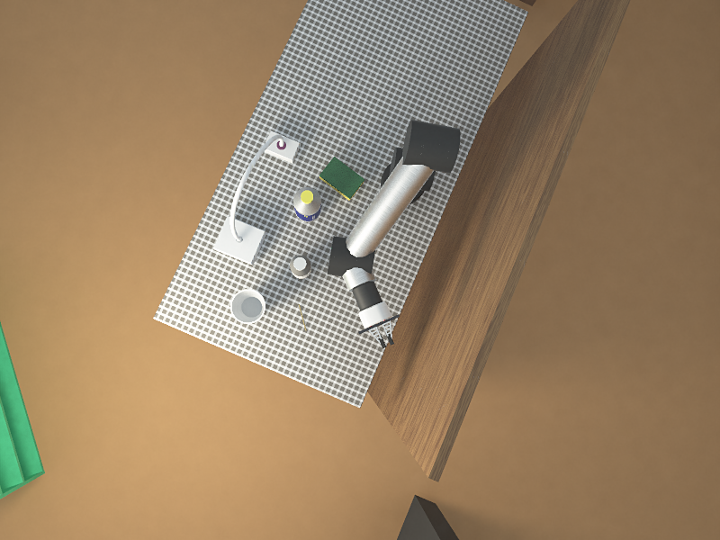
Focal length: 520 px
Operator: I'm trying to tell which is farther from the camera, the surface at (x=235, y=250) or the surface at (x=662, y=38).
Robot: surface at (x=662, y=38)
Operator: I'm trying to tell which is farther from the camera, the sponge at (x=341, y=178) or the surface at (x=624, y=3).
Robot: sponge at (x=341, y=178)
Operator: I'm trying to tell which is farther from the camera, the cup at (x=247, y=306) or the surface at (x=189, y=362).
Robot: surface at (x=189, y=362)
